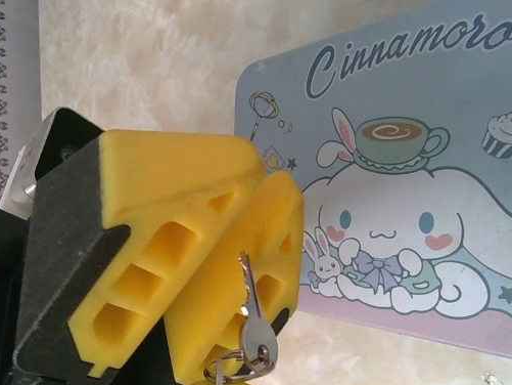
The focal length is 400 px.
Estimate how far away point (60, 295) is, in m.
0.081
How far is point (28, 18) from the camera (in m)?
0.677
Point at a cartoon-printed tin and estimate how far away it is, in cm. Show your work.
Position in the image: (405, 122)
Edge pixels: (389, 19), (389, 329)
Apparent span = 329 − 19 = 310 px
Physical span ≈ 12.6 cm
Distance = focal length × physical span ÷ apparent span = 400 × 12.6 ÷ 310 = 16.3 cm
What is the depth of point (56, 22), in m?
0.587
